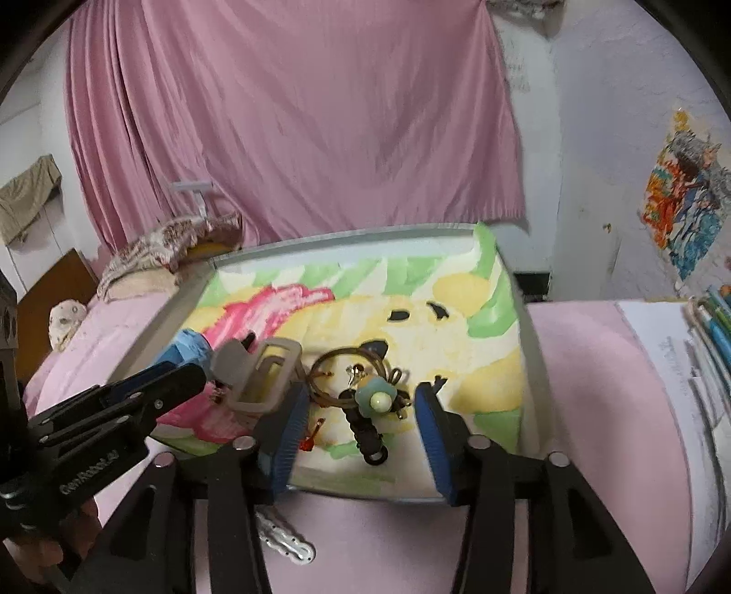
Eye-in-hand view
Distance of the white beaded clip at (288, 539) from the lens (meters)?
approximately 0.110 meters
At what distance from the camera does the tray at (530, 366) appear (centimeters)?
approximately 13.6 centimeters
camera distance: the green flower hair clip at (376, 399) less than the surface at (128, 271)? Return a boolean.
true
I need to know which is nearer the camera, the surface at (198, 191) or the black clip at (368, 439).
the black clip at (368, 439)
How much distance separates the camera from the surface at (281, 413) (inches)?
approximately 3.5 inches
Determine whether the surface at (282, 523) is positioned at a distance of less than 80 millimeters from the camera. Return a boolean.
false
